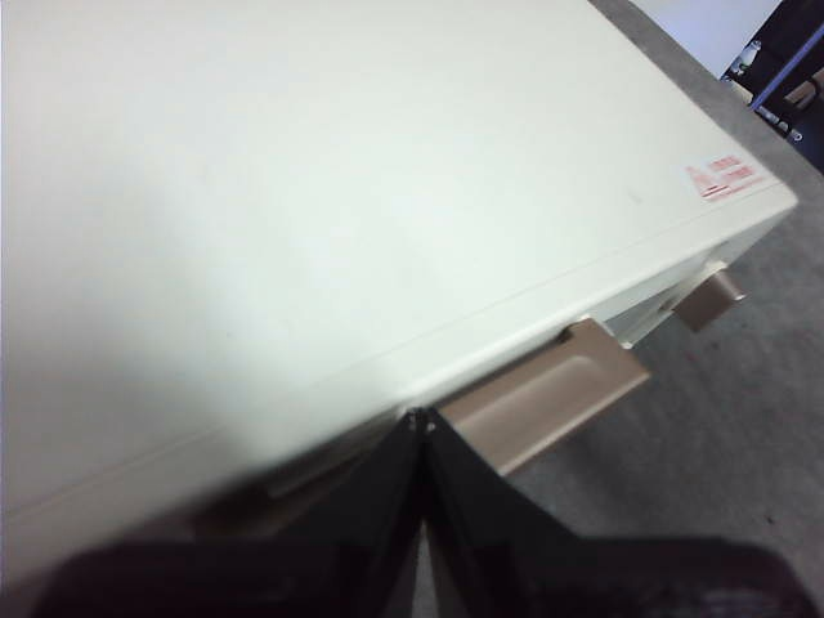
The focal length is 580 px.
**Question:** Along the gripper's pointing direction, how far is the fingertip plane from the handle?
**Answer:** About 1.7 inches

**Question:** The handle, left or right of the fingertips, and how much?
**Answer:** Right by 1.4 inches

